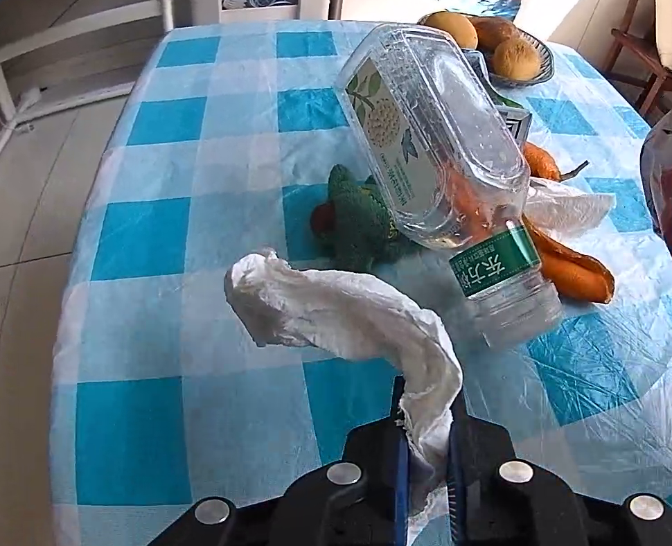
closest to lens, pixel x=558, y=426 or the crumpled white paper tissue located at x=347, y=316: the crumpled white paper tissue located at x=347, y=316
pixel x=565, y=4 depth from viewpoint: 968 millimeters
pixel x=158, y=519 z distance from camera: 141 millimeters
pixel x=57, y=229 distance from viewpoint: 794 millimeters
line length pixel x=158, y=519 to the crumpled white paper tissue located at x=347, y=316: 121 millimeters
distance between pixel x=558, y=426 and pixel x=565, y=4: 1325 millimeters
